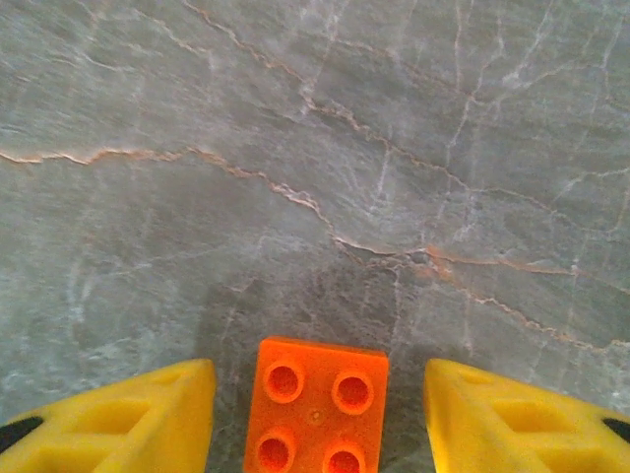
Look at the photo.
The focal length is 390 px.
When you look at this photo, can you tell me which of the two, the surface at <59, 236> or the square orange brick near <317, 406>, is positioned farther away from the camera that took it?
Checking the surface at <59, 236> against the square orange brick near <317, 406>, the farther from the camera turns out to be the surface at <59, 236>.
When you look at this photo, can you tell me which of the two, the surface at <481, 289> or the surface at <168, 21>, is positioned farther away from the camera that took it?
Checking the surface at <481, 289> against the surface at <168, 21>, the farther from the camera turns out to be the surface at <168, 21>.
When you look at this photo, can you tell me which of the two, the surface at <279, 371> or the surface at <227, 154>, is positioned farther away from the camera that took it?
Checking the surface at <279, 371> against the surface at <227, 154>, the farther from the camera turns out to be the surface at <227, 154>.
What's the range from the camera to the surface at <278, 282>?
The surface at <278, 282> lies at roughly 0.105 meters from the camera.
